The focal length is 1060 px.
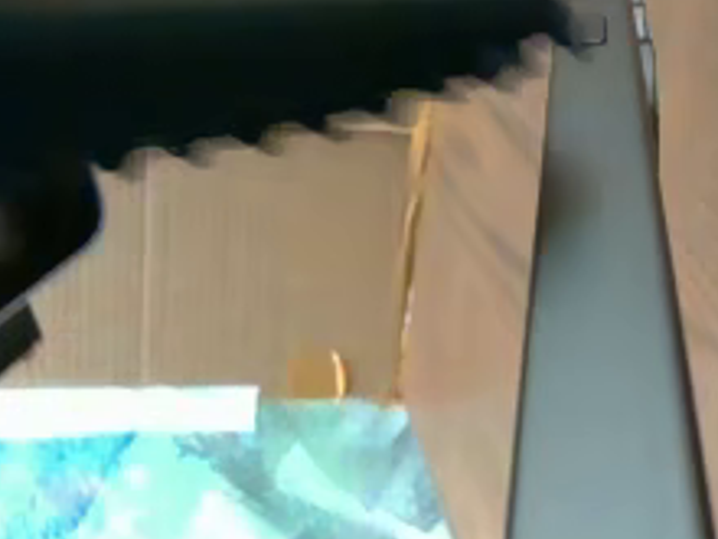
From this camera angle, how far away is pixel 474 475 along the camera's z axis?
0.606 meters

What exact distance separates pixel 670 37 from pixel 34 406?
0.572 metres

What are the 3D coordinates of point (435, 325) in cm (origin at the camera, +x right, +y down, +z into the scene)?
(5.3, 3.6, 70.4)

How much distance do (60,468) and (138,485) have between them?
0.056 m

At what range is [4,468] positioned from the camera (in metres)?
0.838

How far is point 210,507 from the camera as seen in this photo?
0.877 m

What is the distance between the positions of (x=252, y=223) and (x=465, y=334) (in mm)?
189

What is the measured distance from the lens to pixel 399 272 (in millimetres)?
780

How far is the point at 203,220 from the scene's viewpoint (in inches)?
29.41

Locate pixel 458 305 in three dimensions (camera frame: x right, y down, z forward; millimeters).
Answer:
(62, 22, 647)

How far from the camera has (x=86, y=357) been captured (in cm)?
78.6

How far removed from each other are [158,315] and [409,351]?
0.571 feet

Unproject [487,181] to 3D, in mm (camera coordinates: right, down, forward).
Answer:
(74, -50, 596)

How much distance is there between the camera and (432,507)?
0.908m

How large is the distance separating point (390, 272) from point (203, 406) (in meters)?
0.169

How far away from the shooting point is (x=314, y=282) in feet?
2.554

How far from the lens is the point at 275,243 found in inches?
29.93
